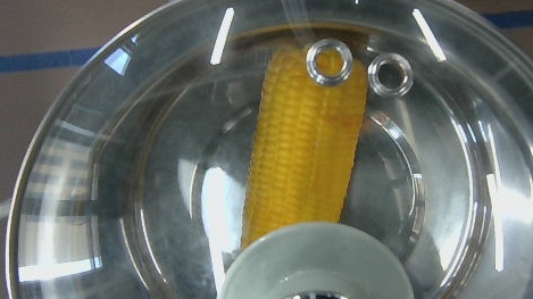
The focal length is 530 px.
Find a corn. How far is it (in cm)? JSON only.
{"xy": [308, 123], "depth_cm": 23.9}
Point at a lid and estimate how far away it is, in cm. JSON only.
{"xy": [472, 177], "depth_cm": 27.5}
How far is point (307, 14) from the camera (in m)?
0.20
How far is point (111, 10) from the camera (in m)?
0.32
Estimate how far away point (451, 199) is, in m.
0.29
